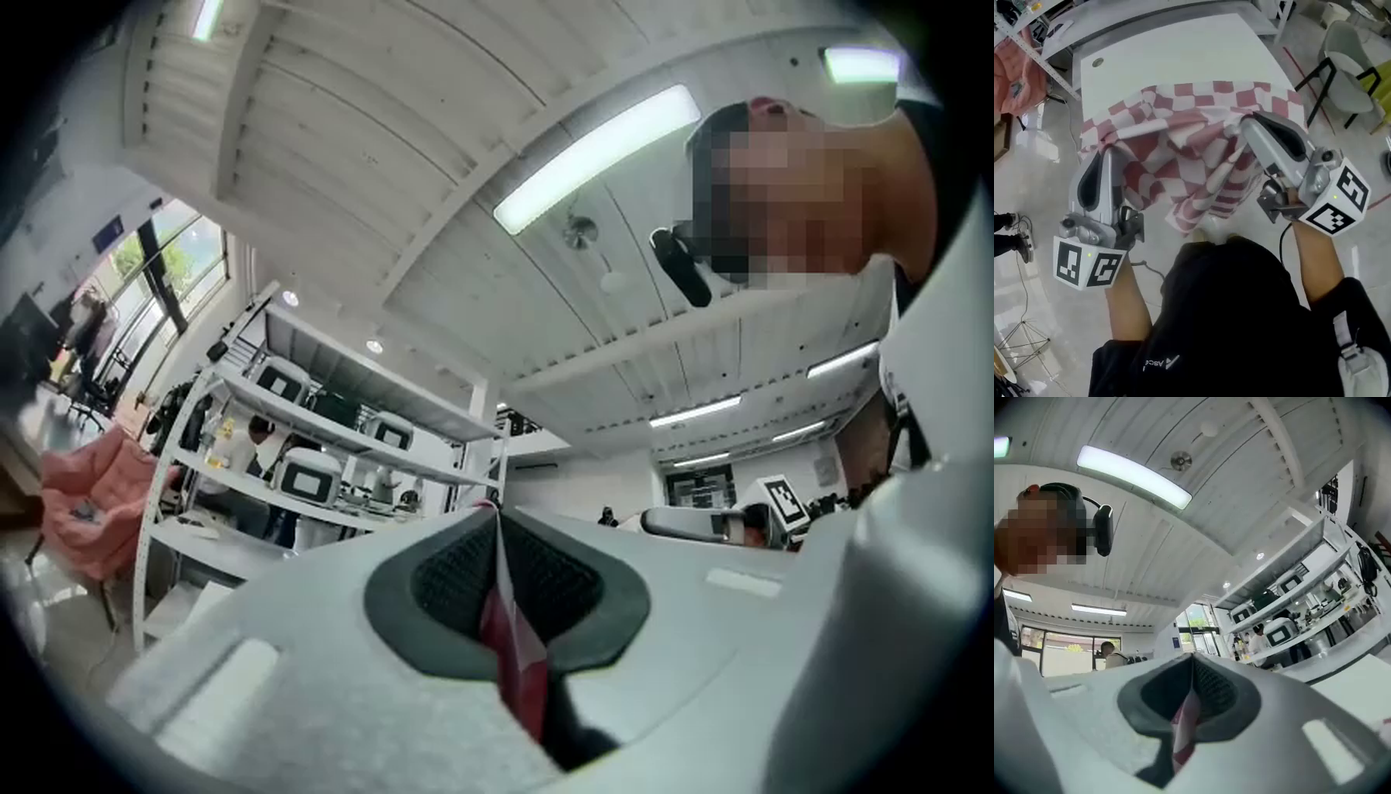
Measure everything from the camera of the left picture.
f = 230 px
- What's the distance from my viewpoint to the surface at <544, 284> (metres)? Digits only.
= 1.94
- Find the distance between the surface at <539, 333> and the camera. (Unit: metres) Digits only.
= 2.46
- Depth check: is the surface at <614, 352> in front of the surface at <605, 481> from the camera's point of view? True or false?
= True
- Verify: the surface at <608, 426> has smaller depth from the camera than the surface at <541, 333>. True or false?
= False
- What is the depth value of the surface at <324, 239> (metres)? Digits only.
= 1.65
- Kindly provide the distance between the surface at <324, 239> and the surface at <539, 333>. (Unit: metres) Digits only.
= 2.33
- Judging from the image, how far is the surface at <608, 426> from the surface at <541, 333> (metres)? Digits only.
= 2.68
